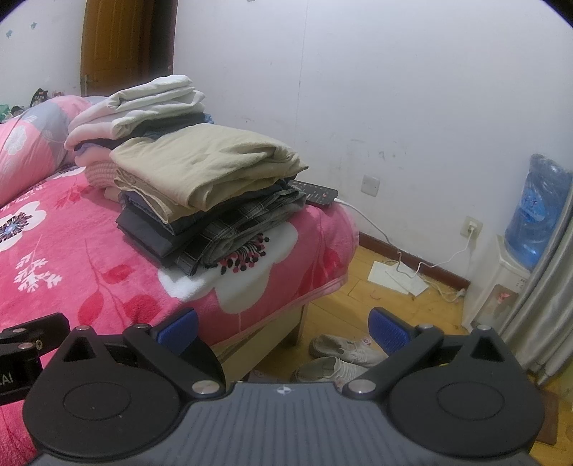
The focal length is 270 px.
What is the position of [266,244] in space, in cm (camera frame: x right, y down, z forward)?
(-2.4, -0.6, 34.7)

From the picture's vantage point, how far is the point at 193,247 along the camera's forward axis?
0.292m

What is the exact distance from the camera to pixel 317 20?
888mm

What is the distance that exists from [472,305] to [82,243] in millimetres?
1176

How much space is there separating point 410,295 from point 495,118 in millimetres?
823

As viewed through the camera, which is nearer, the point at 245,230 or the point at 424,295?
the point at 245,230

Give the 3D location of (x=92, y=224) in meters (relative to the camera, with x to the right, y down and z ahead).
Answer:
(-0.343, -0.045, 0.388)

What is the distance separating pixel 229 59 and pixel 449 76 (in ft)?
3.825

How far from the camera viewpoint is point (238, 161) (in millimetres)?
272

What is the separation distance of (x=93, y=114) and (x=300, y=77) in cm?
102.2

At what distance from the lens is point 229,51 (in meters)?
1.214

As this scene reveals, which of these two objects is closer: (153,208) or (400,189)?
(153,208)

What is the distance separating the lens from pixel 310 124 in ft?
3.856

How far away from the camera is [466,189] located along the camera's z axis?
902mm

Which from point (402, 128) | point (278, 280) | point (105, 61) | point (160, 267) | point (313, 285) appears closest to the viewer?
point (160, 267)

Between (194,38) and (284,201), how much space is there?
5.665 feet

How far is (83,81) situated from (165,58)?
71.8cm

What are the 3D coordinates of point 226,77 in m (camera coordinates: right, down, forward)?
(-0.341, -1.000, 1.313)

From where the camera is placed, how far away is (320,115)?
112.4 cm

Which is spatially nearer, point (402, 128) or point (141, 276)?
point (141, 276)

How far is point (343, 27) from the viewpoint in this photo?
0.851 metres

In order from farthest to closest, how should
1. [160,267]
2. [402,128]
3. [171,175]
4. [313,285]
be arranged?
[402,128] > [313,285] > [160,267] > [171,175]

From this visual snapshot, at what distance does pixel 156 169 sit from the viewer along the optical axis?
0.262m
